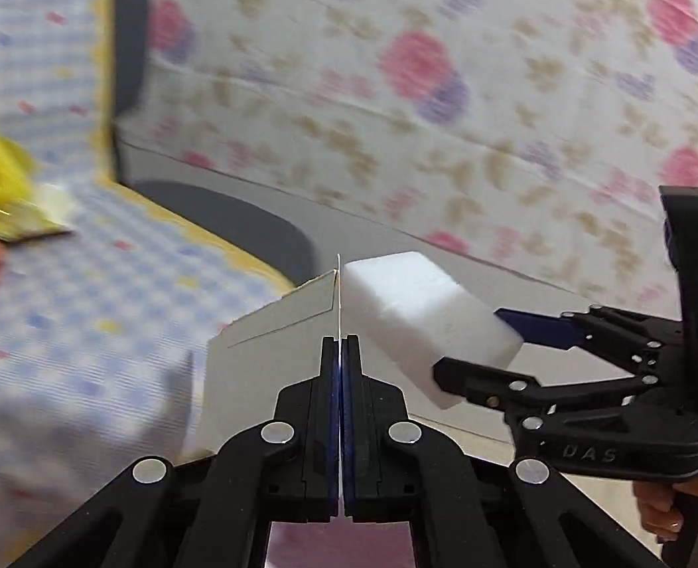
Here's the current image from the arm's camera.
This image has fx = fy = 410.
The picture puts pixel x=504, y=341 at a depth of 22.1 centimetres.
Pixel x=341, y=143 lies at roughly 64.9 centimetres from the camera.
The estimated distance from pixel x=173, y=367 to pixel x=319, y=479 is 23.3 centimetres.
